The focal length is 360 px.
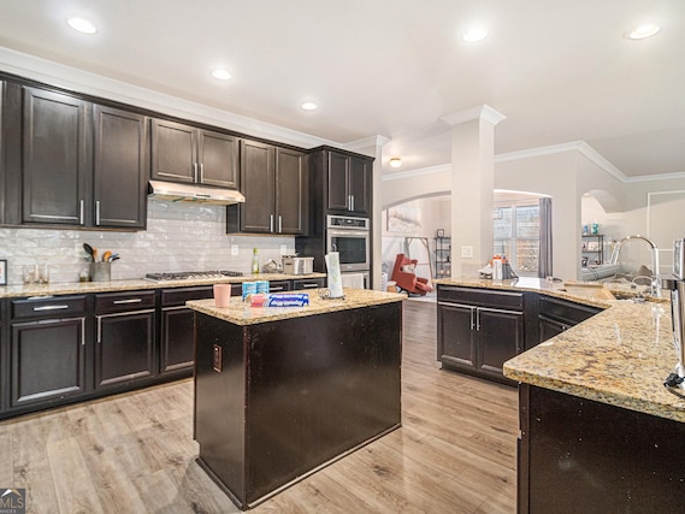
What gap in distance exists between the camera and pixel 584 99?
373 cm

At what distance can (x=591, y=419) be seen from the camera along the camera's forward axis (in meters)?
0.96

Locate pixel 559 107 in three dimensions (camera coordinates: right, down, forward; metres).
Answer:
(2.30, -1.59, 3.94)

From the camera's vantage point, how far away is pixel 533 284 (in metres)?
3.38

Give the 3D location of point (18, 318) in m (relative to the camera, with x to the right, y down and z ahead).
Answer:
(-2.26, 0.43, 2.48)

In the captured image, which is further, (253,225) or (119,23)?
(253,225)

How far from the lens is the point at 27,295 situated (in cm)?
249

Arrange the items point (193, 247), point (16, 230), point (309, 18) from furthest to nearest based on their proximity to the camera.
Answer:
1. point (193, 247)
2. point (16, 230)
3. point (309, 18)

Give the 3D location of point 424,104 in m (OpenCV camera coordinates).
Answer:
(0.86, -1.61, 3.88)

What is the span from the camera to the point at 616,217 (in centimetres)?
848

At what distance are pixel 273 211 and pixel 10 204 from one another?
7.72 feet

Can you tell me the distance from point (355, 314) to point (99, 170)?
101 inches

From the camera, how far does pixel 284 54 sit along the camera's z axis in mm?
2878

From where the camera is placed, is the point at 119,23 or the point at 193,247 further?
the point at 193,247

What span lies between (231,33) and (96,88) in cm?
160

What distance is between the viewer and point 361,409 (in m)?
2.25

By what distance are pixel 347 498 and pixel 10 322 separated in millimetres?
2516

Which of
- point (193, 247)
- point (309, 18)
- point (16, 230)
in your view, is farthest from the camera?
point (193, 247)

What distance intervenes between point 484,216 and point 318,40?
256cm

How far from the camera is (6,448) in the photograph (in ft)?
7.03

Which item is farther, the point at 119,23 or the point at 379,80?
the point at 379,80

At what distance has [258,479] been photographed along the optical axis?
5.73 ft

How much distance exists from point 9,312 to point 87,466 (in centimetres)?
126
